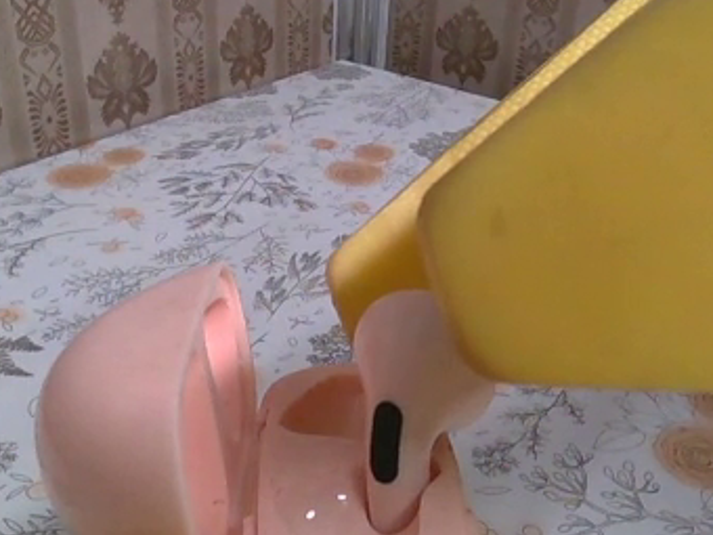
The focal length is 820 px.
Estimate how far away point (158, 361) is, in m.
0.07
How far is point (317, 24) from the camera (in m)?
0.81
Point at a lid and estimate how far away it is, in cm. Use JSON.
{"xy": [147, 403], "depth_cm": 6.2}
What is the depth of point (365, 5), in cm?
80.9
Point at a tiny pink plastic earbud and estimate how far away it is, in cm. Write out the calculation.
Pixel: (422, 393)
Opposite edges: (367, 414), (490, 402)
Apparent size = sqrt((490 - 367)**2 + (414 - 402)**2) = 124 px
Real size ~ 1.2 cm
Depth = focal length * real size / apparent size = 820 * 1.2 / 124 = 7.9 cm
